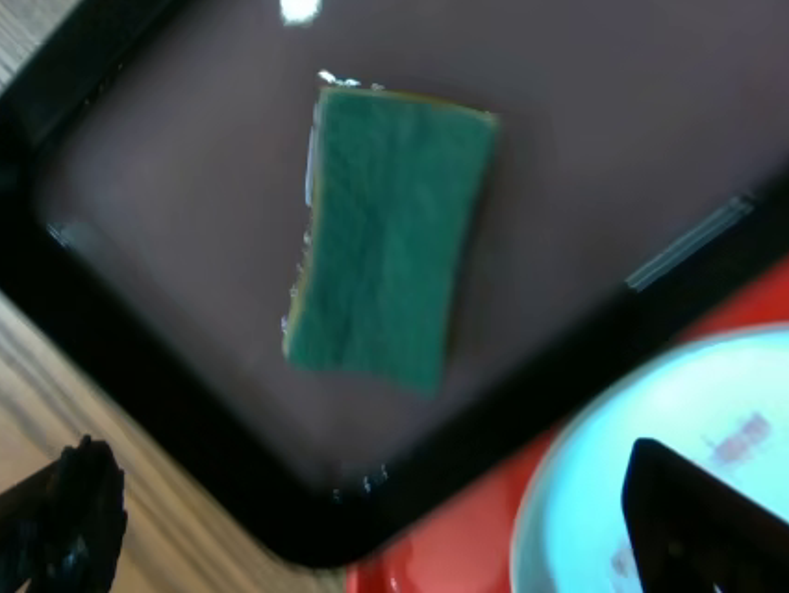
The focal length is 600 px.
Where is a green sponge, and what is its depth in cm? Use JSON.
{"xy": [402, 145], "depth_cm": 18.1}
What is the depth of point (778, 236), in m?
0.189
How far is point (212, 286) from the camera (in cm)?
22.4
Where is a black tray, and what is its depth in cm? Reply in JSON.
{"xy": [321, 527], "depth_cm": 22.6}
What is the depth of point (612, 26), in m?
0.193
